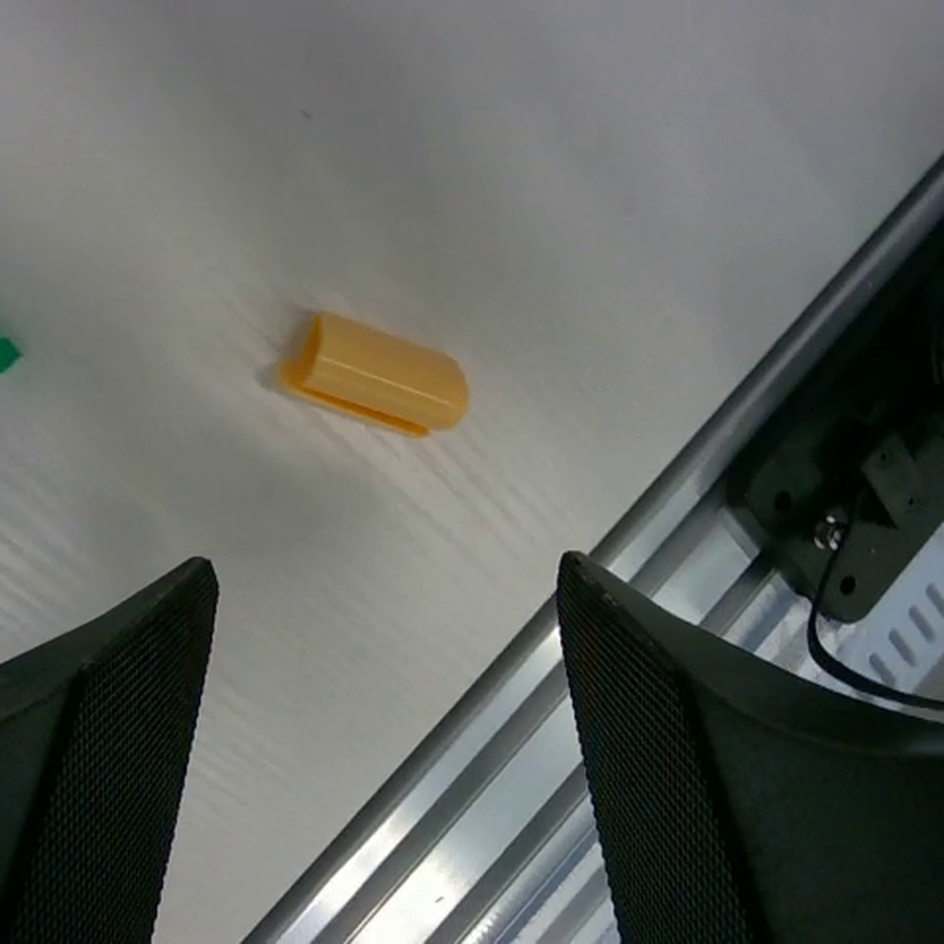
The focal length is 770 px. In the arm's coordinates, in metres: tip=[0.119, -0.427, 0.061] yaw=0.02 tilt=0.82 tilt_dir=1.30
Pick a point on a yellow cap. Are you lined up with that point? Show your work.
Yellow cap: pixel (353, 368)
Where the gripper would land if lowered straight down: (323, 527)
Error right in the picture: about 0.004 m
Error up in the picture: about 0.040 m
Picture right, in the arm's axes = (cos(yaw), sin(yaw)) = (cos(0.02), sin(0.02)) = (1.000, 0.020)
Picture up, in the arm's axes = (-sin(yaw), cos(yaw)) = (-0.020, 1.000)
Move = error right * picture right + error up * picture up = 0.004 * (1.000, 0.020) + 0.040 * (-0.020, 1.000) = (0.003, 0.040) m
Target = tip + move = (0.119, -0.427) + (0.003, 0.040) = (0.122, -0.387) m
Length of the move = sqrt(0.003^2 + 0.040^2) = 0.040 m
Lined up (within 0.02 m)? 0.040 >= 0.02, so no
